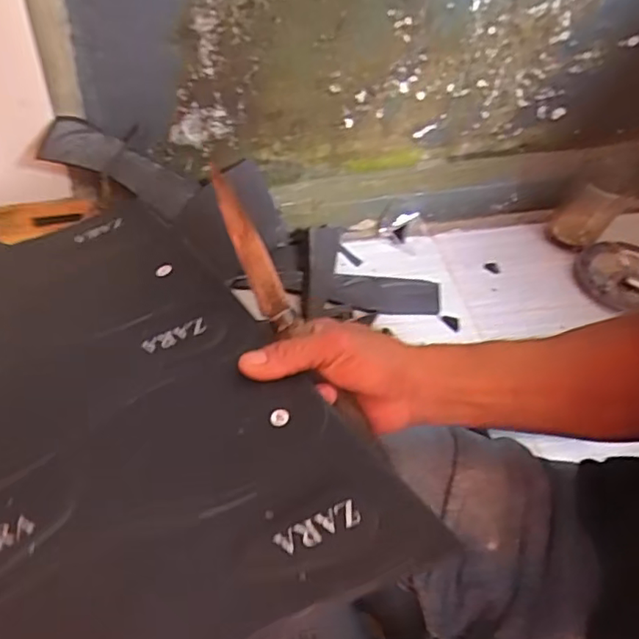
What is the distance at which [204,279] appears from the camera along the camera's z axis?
43.1 centimetres

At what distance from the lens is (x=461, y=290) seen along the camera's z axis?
2.471 feet

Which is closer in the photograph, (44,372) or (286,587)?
(286,587)

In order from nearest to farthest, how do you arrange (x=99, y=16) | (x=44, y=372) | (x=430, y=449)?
(x=44, y=372)
(x=430, y=449)
(x=99, y=16)

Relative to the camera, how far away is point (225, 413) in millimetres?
336

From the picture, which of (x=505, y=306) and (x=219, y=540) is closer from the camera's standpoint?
(x=219, y=540)

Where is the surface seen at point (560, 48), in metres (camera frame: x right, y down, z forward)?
(0.260, -0.296, 0.752)

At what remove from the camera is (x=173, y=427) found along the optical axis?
330 millimetres

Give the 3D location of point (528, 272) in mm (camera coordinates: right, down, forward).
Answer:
(258, -51, 801)

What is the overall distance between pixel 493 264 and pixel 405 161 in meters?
0.174

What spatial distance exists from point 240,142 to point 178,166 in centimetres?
7.9

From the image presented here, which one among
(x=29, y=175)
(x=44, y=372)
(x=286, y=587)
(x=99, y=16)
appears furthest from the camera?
(x=29, y=175)

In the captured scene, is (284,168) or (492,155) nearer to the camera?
(284,168)

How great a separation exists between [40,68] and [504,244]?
23.43 inches

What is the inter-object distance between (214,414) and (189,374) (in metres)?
0.040

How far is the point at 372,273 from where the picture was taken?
0.753 metres

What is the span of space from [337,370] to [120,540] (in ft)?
0.533

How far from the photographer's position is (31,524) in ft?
0.907

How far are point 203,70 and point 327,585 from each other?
0.544m

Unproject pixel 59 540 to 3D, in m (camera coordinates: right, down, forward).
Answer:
(-0.138, 0.117, 0.271)

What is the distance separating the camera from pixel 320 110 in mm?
701

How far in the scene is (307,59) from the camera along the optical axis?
65.6cm

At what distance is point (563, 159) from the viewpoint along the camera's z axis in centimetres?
87.7
